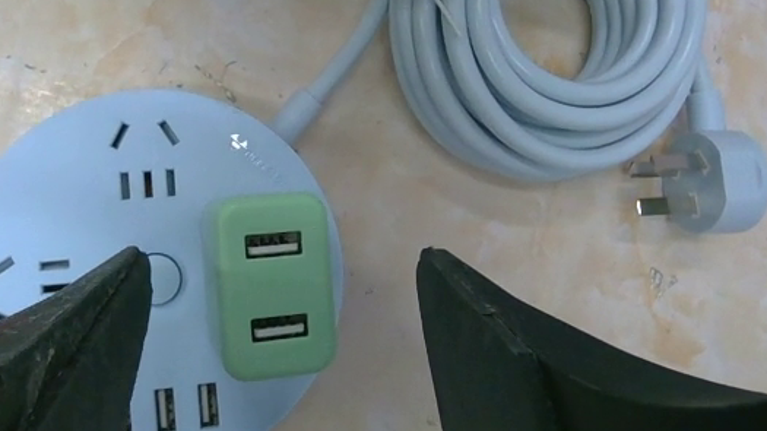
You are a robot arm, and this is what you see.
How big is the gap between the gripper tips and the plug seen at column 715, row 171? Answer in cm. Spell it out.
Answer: Fifteen centimetres.
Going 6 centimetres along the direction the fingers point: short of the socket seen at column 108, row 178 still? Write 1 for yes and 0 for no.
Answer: 0
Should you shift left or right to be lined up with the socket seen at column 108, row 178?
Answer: Left.
